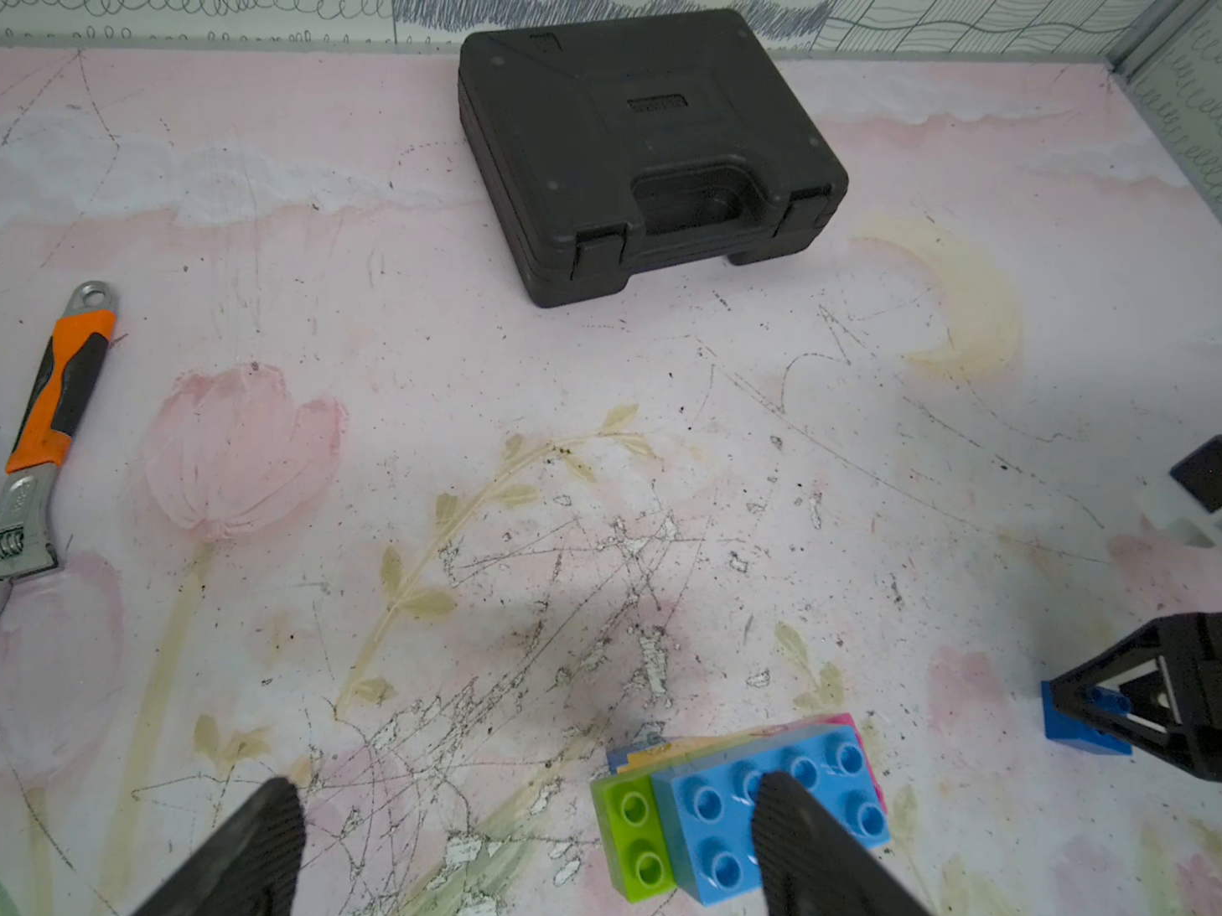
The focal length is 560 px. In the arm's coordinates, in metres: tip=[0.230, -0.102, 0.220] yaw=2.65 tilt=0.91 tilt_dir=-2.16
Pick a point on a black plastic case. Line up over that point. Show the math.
Black plastic case: pixel (650, 147)
Spot straight below the gripper: (476, 785)
Offset right in the picture ≈ 0.098 m
Offset up in the picture ≈ 0.352 m
Picture right, in the arm's axes = (cos(yaw), sin(yaw)) = (cos(2.65), sin(2.65)) = (-0.882, 0.472)
Picture up, in the arm's axes = (-sin(yaw), cos(yaw)) = (-0.472, -0.882)
Move = offset right * picture right + offset up * picture up = 0.098 * (-0.882, 0.472) + 0.352 * (-0.472, -0.882) = (-0.253, -0.264) m
Target = tip + move = (0.230, -0.102) + (-0.253, -0.264) = (-0.023, -0.366) m
Length of the move = sqrt((-0.253)^2 + (-0.264)^2) = 0.366 m
Lined up before moving (within 0.02 m)? 0.366 >= 0.02, so no
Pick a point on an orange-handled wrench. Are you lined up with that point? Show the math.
Orange-handled wrench: pixel (32, 469)
Spot straight below the gripper: (476, 785)
Offset right in the picture ≈ -0.241 m
Offset up in the picture ≈ 0.143 m
Picture right, in the arm's axes = (cos(yaw), sin(yaw)) = (cos(2.65), sin(2.65)) = (-0.882, 0.472)
Picture up, in the arm's axes = (-sin(yaw), cos(yaw)) = (-0.472, -0.882)
Move = offset right * picture right + offset up * picture up = -0.241 * (-0.882, 0.472) + 0.143 * (-0.472, -0.882) = (0.145, -0.240) m
Target = tip + move = (0.230, -0.102) + (0.145, -0.240) = (0.375, -0.342) m
Length of the move = sqrt(0.145^2 + (-0.240)^2) = 0.280 m
Lined up (within 0.02 m)? 0.280 >= 0.02, so no
